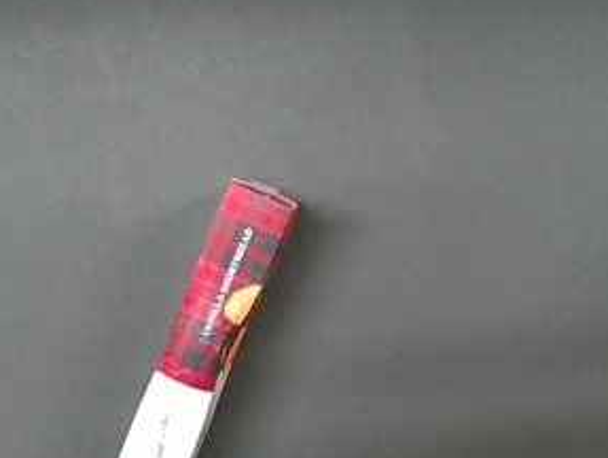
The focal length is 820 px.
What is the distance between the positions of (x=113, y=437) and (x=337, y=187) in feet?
0.771

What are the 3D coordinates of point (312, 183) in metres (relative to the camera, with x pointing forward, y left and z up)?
(0.553, -0.005, 0.030)

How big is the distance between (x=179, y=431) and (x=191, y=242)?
133 millimetres

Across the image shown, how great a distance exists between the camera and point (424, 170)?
0.553 meters

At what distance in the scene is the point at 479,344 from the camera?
1.833ft

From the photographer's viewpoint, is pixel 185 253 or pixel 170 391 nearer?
pixel 170 391

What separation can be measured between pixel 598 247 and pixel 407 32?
7.48 inches

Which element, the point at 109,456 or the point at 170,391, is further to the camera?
the point at 109,456

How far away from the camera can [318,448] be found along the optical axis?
0.563 m

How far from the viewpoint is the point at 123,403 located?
563mm

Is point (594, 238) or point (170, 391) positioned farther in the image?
point (594, 238)

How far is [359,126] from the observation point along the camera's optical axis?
55.1 cm

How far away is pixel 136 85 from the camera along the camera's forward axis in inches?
21.61

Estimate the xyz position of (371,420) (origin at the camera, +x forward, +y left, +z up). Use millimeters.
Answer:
(562, -47, -133)

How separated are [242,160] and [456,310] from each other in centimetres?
17.6

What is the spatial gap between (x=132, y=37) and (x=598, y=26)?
11.94 inches

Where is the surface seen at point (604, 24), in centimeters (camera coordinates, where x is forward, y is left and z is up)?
(54.9, -19.4, 13.1)

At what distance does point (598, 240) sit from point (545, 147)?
7.2cm

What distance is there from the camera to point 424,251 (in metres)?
0.556

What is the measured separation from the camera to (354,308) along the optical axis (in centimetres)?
55.7

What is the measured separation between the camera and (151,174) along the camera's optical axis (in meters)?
0.552
